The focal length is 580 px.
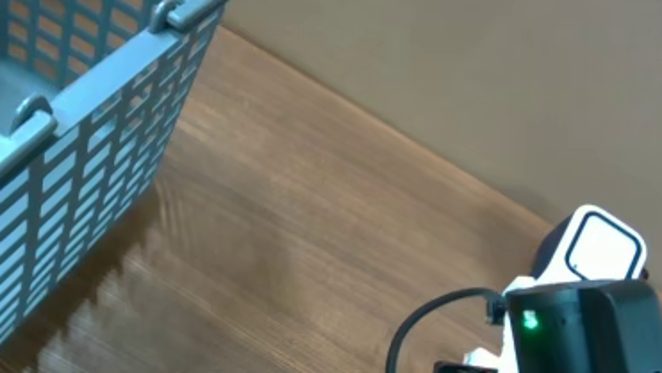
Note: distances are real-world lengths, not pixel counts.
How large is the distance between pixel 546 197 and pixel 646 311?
0.481 metres

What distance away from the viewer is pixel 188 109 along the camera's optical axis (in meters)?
0.649

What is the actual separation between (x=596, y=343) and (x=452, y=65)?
462 millimetres

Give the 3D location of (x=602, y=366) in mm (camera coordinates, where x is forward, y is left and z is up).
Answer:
(289, -131, -88)

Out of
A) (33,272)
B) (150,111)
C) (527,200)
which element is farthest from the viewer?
(527,200)

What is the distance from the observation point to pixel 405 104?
751 mm

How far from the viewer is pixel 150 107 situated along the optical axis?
1.191 feet

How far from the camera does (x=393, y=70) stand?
28.77 inches

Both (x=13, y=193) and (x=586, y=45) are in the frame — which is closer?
(x=13, y=193)

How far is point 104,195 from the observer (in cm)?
37.5

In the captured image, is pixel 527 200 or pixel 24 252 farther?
pixel 527 200

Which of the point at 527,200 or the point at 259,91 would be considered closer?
the point at 259,91

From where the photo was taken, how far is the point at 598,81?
0.652 metres

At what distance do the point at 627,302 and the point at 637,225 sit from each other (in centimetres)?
50.2

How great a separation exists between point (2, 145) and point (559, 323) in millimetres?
267

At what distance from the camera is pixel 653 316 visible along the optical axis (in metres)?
0.295

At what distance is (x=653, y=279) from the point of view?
0.773m

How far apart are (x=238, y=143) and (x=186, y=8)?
0.365 m

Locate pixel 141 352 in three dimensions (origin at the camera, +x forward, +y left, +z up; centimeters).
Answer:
(44.9, 15.4, -13.5)

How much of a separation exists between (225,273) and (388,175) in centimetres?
26.1

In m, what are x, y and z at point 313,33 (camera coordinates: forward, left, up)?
(0.740, 0.025, 0.190)

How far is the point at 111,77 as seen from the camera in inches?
9.78

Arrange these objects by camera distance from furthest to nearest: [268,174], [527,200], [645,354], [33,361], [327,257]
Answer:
[527,200] > [268,174] > [327,257] > [33,361] > [645,354]
